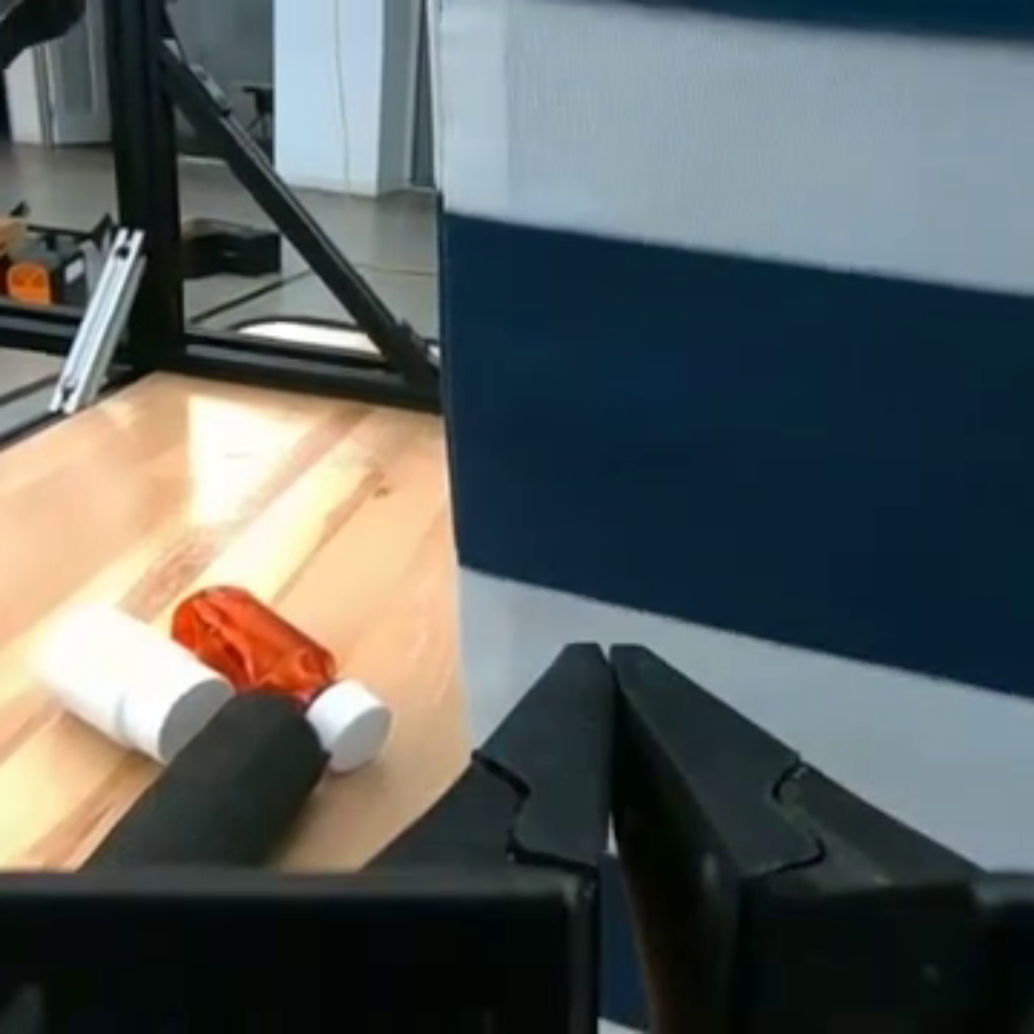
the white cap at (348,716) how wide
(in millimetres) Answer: I'd say 26 mm.
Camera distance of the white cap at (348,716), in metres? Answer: Its depth is about 0.336 m.
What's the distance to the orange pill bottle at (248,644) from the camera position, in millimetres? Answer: It's 368 mm away.
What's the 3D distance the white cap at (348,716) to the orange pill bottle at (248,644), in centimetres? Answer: About 5.9 cm apart.
